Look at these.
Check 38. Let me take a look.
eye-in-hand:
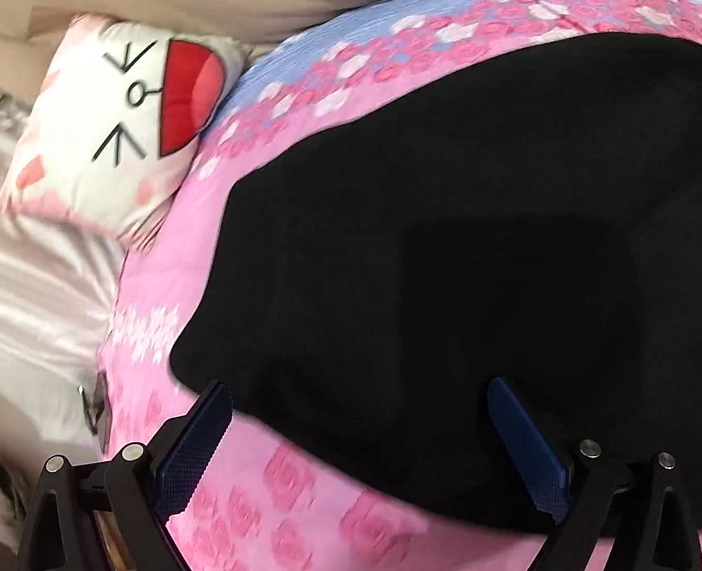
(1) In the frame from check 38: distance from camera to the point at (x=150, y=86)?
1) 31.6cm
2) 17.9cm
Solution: 1) 31.6cm
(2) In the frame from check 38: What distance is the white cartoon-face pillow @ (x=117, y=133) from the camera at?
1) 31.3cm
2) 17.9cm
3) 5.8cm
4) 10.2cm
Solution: 1) 31.3cm
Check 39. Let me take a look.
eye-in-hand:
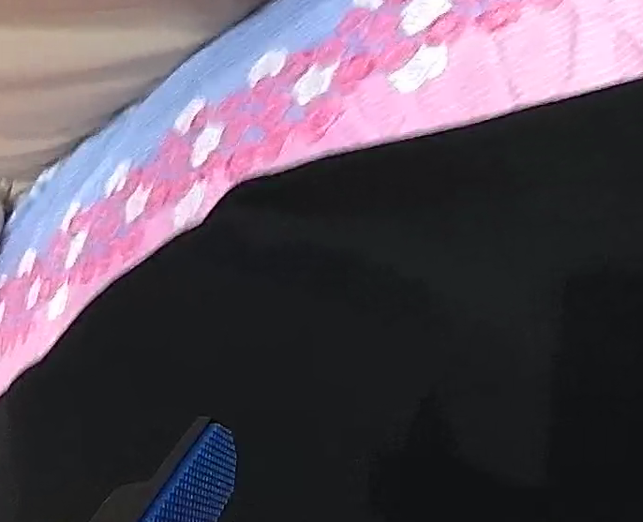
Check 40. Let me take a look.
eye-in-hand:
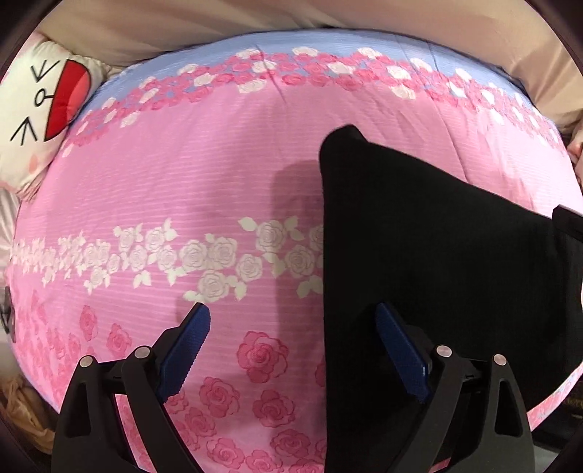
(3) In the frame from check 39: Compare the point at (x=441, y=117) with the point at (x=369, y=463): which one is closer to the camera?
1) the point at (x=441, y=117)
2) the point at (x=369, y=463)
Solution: 2) the point at (x=369, y=463)
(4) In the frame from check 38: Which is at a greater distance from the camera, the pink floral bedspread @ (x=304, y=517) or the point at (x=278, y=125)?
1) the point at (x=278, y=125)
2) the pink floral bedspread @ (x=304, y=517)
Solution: 1) the point at (x=278, y=125)
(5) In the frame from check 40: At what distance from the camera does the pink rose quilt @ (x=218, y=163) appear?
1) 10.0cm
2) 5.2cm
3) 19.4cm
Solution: 3) 19.4cm
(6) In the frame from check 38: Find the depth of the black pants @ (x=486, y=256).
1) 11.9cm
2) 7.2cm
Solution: 1) 11.9cm
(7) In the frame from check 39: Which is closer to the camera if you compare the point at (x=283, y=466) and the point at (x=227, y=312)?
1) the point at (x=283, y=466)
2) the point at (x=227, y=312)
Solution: 1) the point at (x=283, y=466)
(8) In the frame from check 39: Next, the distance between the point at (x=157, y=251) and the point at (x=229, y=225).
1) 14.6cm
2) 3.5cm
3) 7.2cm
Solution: 3) 7.2cm
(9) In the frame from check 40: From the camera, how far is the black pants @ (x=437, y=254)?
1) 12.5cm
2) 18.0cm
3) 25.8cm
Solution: 1) 12.5cm
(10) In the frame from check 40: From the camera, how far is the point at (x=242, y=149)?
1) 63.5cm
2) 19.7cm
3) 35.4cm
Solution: 2) 19.7cm
